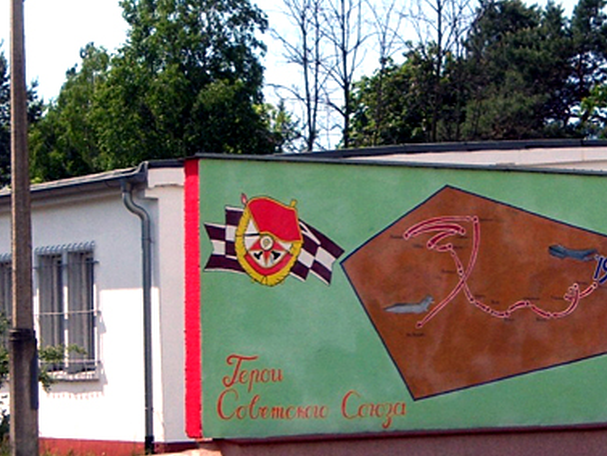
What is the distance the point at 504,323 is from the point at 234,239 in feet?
7.35

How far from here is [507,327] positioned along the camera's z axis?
10.6 metres

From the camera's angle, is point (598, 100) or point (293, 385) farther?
point (598, 100)

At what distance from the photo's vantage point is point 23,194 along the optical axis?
641 inches

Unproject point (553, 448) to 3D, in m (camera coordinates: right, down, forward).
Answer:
(1.87, 1.65, 10.63)

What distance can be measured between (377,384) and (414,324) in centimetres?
53

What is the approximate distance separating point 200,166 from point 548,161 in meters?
10.2

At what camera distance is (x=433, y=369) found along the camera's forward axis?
405 inches

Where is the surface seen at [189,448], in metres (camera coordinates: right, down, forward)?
(-1.40, 2.70, 17.56)

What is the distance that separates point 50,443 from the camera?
19844 mm

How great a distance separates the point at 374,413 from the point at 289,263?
1.22 meters

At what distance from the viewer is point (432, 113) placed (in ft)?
146

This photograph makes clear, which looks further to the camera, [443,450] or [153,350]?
[153,350]

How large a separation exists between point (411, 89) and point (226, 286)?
34.5m

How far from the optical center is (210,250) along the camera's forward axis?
31.7ft

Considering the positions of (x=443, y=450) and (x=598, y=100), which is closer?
(x=443, y=450)

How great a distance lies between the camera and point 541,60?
5378 centimetres

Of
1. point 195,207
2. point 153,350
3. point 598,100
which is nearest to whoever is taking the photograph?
point 195,207

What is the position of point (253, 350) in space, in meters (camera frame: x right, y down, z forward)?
(-0.34, 0.83, 9.69)

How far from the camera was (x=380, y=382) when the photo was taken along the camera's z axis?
10.1m

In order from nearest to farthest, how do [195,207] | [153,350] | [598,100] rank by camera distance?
[195,207] → [153,350] → [598,100]

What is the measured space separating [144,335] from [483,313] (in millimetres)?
7876

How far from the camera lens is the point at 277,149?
1959 inches
